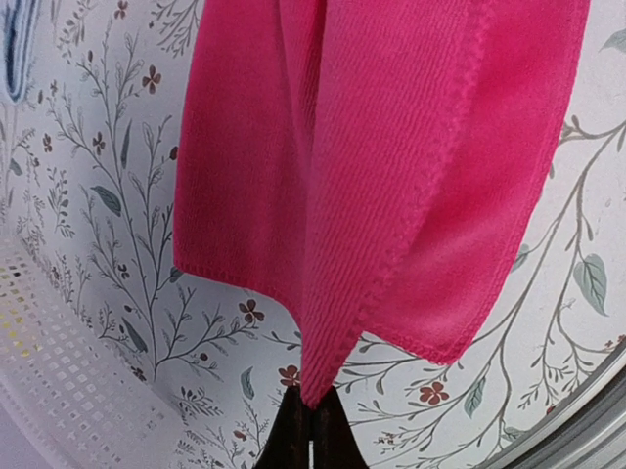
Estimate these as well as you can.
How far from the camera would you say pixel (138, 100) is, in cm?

I'd estimate 15.4 cm.

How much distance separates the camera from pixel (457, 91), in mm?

I'd estimate 98 mm.

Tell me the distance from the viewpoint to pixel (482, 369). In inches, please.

Approximately 5.3 in.

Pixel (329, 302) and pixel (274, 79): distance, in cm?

I get 9.1 cm.

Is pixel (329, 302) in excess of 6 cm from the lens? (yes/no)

yes

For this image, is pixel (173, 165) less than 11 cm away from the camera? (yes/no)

no

